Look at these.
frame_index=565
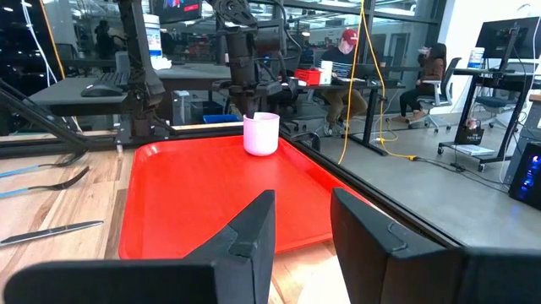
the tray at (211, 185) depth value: 51 cm.
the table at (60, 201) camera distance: 44 cm.
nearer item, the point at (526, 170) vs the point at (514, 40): The point at (526, 170).
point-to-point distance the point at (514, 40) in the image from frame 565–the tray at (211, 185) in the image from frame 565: 424 cm.
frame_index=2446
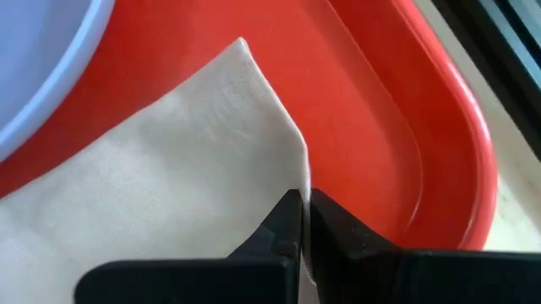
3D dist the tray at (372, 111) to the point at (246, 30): 8 cm.
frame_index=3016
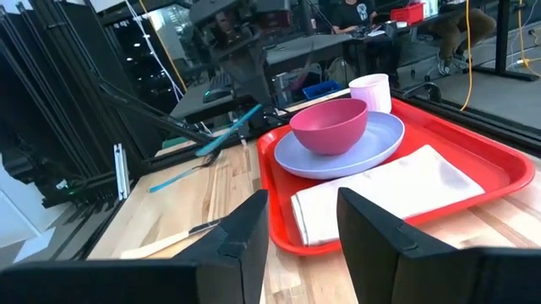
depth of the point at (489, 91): 290 cm.
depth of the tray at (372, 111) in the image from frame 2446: 14 cm.
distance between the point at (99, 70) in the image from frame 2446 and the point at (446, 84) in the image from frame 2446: 16 cm.
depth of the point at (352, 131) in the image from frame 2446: 14 cm.
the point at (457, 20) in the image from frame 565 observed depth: 468 cm.
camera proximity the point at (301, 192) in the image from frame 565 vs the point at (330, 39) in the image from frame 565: The point at (301, 192) in the image from frame 565.
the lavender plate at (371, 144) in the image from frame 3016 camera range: 52 cm.
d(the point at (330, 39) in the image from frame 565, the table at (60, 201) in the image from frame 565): 435 cm.
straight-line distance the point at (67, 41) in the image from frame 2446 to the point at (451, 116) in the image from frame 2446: 18 cm.
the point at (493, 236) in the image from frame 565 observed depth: 212 cm.
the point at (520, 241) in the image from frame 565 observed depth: 209 cm.
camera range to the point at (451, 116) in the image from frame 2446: 12 cm.
